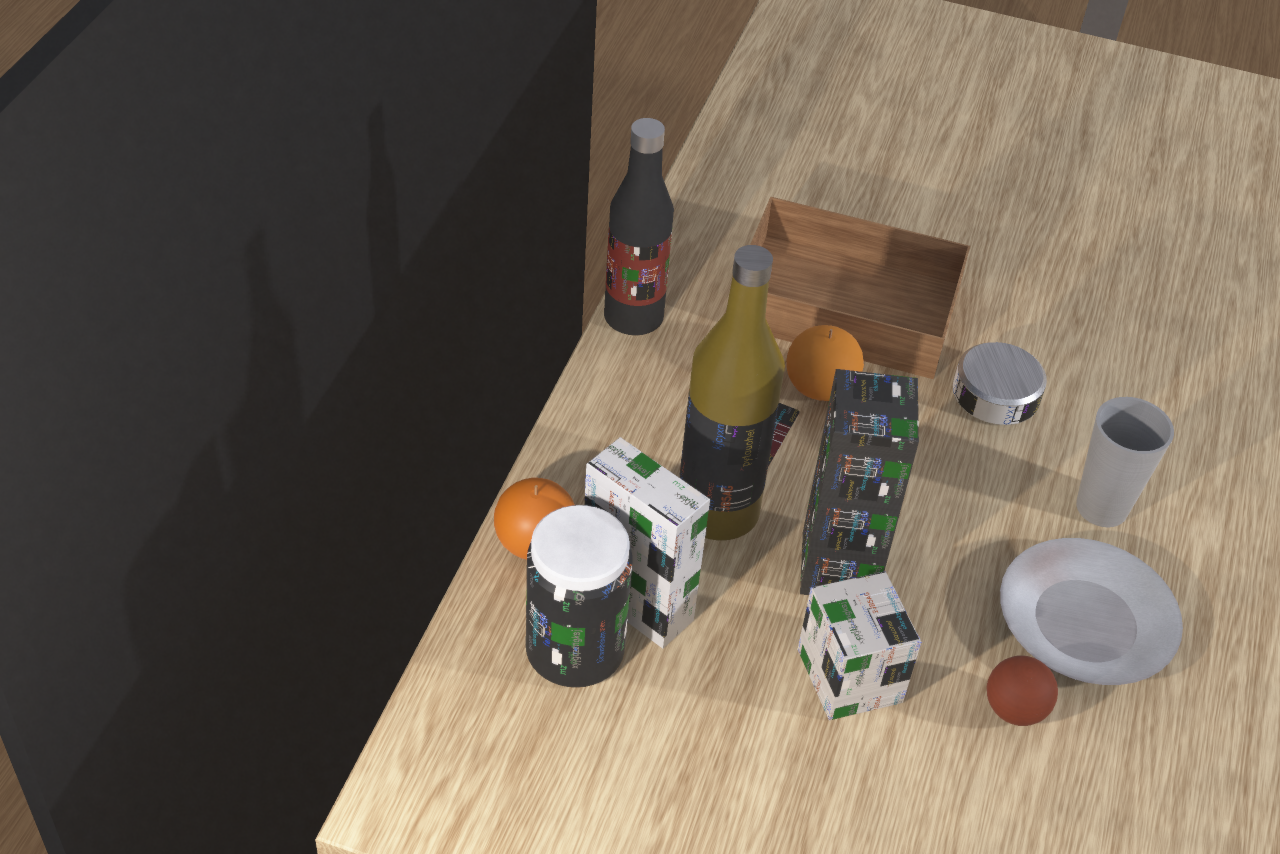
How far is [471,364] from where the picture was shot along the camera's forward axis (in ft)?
7.240

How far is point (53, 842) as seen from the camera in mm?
1441

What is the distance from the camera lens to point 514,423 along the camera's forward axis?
250.3cm

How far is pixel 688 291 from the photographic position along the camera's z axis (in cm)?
172.9

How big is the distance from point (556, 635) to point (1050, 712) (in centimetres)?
40.4

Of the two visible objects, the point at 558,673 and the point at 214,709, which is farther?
the point at 214,709

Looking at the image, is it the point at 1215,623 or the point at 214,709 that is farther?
the point at 214,709

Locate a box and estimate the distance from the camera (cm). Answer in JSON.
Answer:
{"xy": [653, 535], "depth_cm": 134.0}

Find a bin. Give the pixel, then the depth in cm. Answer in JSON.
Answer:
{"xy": [861, 283], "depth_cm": 174.8}

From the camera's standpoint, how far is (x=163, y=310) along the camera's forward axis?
1347 millimetres

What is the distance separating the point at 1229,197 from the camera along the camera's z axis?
188.3cm

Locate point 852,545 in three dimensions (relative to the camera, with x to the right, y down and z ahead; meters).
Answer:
(0.177, 0.099, 1.420)

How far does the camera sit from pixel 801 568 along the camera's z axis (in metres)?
1.490

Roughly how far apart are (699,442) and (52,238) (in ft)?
1.787

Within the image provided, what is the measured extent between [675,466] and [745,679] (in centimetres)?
23.9

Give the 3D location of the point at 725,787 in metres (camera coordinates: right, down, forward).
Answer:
(0.067, 0.284, 1.343)

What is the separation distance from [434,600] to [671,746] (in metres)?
1.033

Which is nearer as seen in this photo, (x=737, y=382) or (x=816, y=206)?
(x=737, y=382)

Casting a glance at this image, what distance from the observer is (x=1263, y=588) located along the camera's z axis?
59.48 inches
